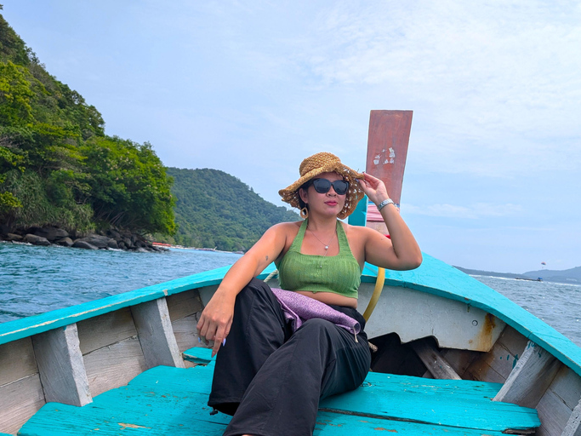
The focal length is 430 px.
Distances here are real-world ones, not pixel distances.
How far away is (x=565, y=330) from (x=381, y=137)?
8943mm

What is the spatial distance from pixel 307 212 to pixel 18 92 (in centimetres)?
2844

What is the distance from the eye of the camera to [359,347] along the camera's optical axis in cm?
171

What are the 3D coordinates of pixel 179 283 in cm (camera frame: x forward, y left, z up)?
(240, 62, -37)

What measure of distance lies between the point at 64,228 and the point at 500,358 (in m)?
29.3

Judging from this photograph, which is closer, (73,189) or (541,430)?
(541,430)

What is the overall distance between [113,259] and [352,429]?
20.0 m

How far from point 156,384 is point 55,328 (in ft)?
1.68

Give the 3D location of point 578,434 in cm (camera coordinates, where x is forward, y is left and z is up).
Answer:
(149, -96, -73)

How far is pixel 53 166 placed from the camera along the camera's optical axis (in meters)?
27.2

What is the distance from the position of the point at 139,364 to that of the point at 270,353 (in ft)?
3.33

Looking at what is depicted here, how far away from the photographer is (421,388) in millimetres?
1963

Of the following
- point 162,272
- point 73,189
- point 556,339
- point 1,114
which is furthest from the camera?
point 73,189

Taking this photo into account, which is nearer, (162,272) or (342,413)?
(342,413)

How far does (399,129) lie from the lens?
12.1 ft

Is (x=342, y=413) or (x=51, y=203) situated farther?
(x=51, y=203)

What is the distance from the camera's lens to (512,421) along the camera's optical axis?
1.63 m

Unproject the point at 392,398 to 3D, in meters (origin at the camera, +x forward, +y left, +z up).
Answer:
(1.79, -0.42, -0.74)

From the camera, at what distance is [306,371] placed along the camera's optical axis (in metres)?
1.27

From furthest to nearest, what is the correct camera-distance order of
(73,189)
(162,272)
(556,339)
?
(73,189), (162,272), (556,339)

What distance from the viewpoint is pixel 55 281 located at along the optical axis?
29.0ft

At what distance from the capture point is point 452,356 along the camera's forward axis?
2697 millimetres

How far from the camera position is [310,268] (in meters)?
1.89
